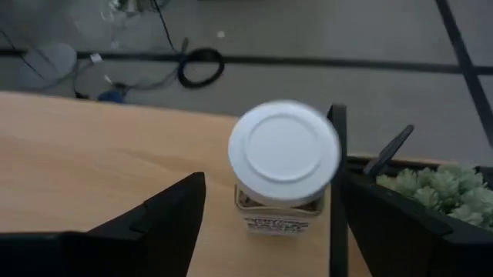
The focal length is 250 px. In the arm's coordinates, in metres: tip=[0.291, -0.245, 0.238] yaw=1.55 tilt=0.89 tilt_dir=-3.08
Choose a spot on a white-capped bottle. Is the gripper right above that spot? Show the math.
White-capped bottle: pixel (283, 165)
Where the gripper would land: (272, 181)
Gap right in the picture ~ 0.005 m
Gap up in the picture ~ 0.002 m
Picture right, in the arm's axes = (cos(yaw), sin(yaw)) = (cos(1.55), sin(1.55)) = (0.021, 1.000)
Picture up, in the arm's axes = (-sin(yaw), cos(yaw)) = (-1.000, 0.021)
Move = gap right * picture right + gap up * picture up = 0.005 * (0.021, 1.000) + 0.002 * (-1.000, 0.021) = (-0.002, 0.005) m
Goal = tip + move = (0.291, -0.245) + (-0.002, 0.005) = (0.289, -0.240) m
Distance to move = sqrt((-0.002)**2 + 0.005**2) = 0.005 m
Lined up (within 0.02 m)? 0.005 < 0.02, so yes
